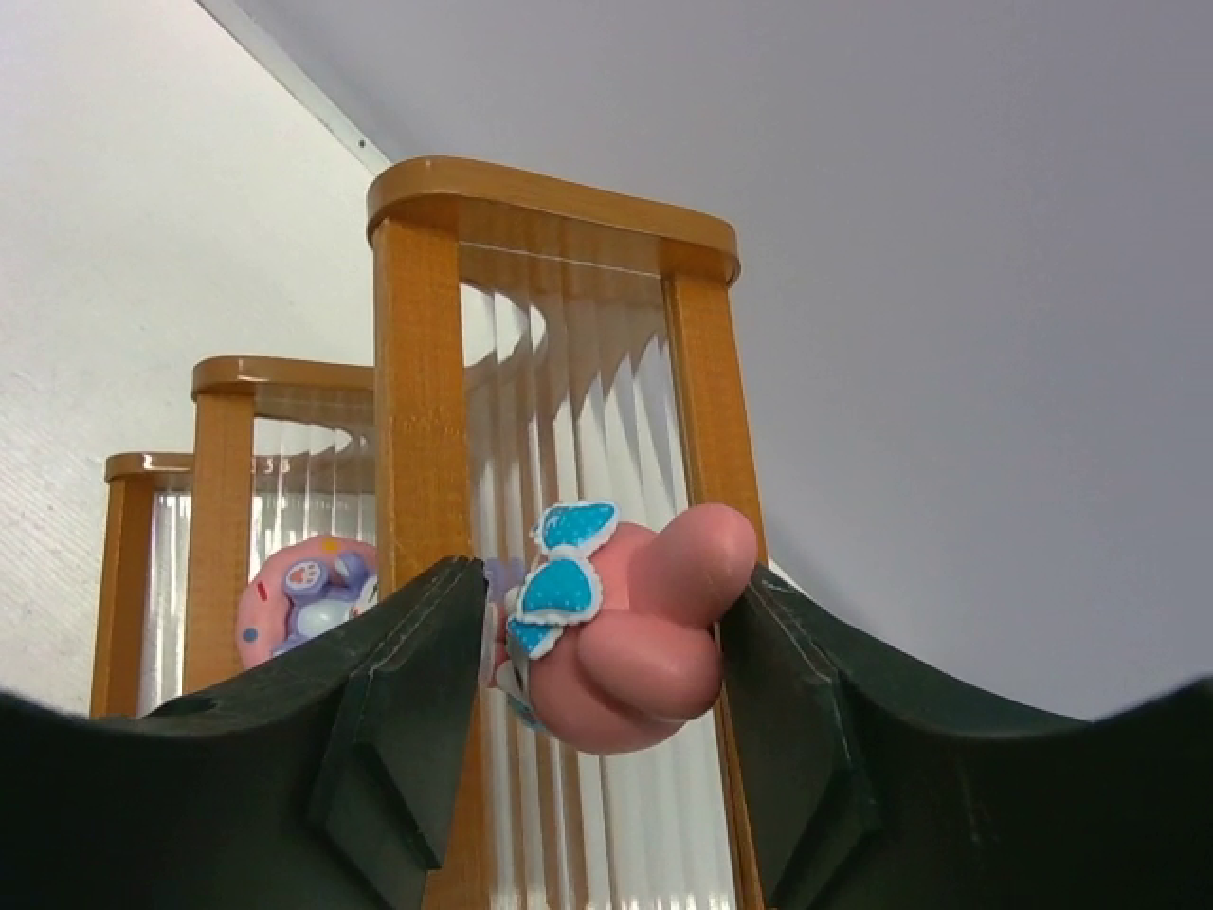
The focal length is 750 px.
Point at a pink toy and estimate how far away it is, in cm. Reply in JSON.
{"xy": [599, 645], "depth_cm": 12.1}
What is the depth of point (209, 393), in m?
0.276
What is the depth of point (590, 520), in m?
0.134
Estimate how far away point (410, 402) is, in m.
0.173
